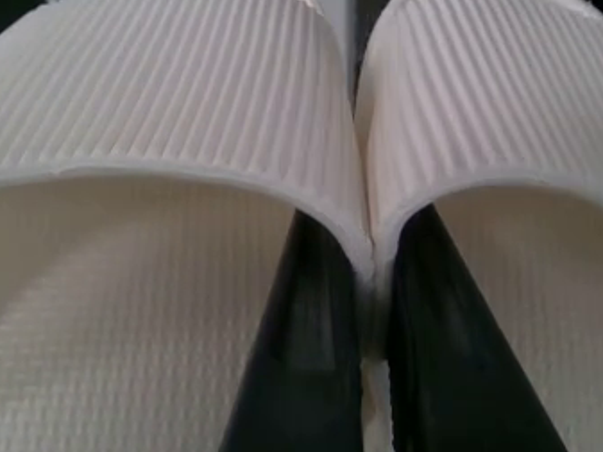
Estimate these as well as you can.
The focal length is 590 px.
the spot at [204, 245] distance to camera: 15 centimeters
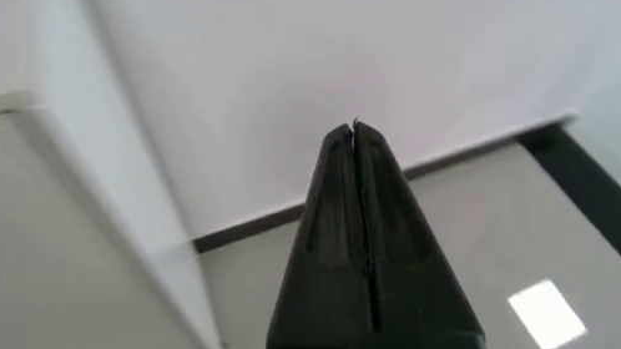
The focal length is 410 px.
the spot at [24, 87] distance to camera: 24 centimeters
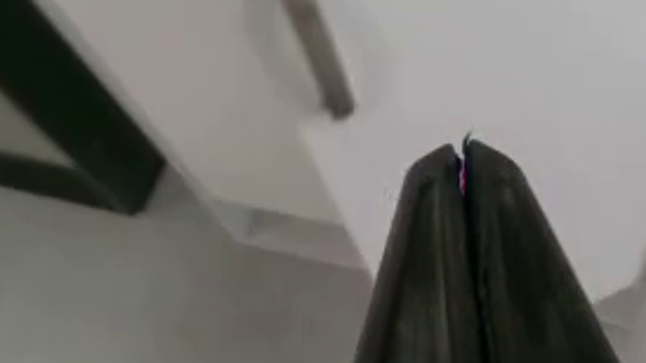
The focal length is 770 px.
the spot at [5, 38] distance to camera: 93 centimeters
